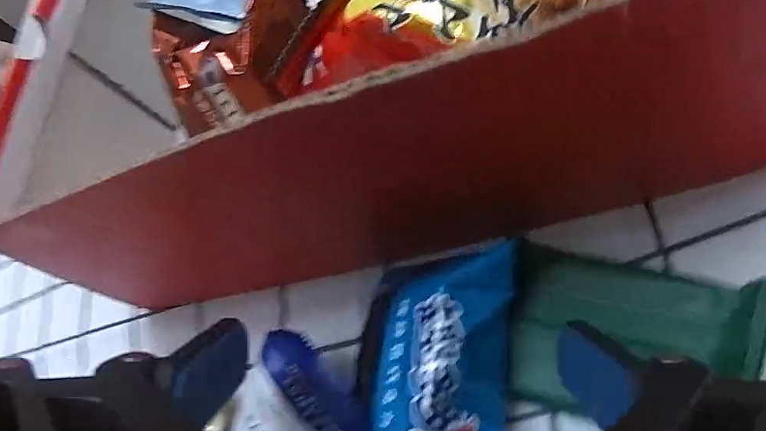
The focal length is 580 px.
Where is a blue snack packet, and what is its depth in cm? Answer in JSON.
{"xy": [437, 401], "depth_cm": 14.4}
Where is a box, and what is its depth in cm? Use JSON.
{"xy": [669, 87], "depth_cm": 11.5}
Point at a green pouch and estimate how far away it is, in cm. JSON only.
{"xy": [648, 310], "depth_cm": 15.5}
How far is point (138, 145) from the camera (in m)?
0.276
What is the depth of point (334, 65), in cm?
19.1
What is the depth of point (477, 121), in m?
0.122
